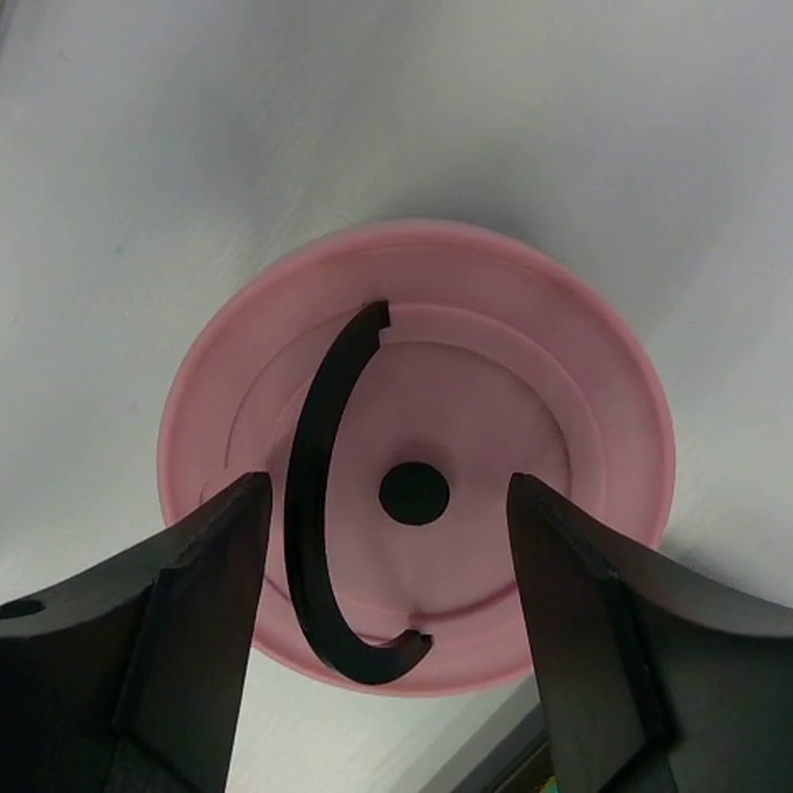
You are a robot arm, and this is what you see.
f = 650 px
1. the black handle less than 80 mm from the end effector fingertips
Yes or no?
Yes
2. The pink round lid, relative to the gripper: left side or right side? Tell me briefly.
Hmm, right.
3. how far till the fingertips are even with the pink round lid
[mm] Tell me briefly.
Close to 16 mm.
